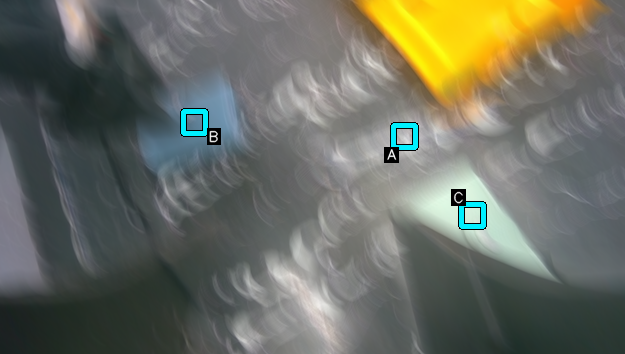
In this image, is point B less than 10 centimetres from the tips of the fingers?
nope

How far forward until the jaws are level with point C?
5.2 centimetres

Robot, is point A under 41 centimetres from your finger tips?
yep

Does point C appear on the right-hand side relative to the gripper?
yep

